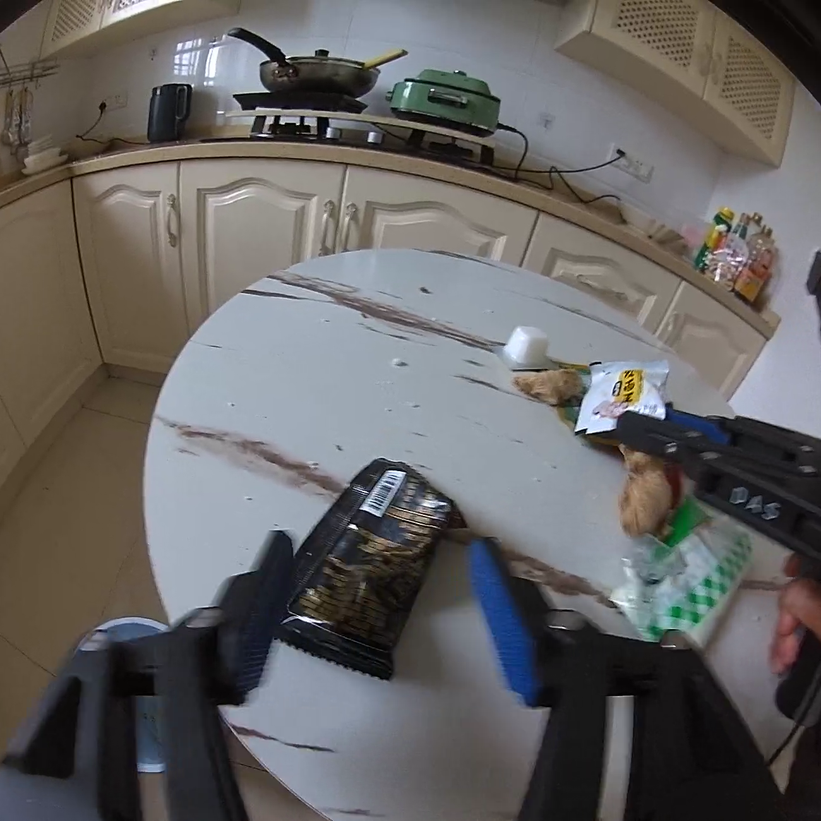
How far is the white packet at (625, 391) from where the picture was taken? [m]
approximately 0.209 m

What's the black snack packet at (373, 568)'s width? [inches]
approximately 1.8 in

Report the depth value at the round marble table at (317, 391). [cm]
approximately 22.4 cm

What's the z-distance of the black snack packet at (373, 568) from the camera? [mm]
approximately 139 mm

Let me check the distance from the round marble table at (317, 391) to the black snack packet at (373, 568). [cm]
approximately 11.7 cm

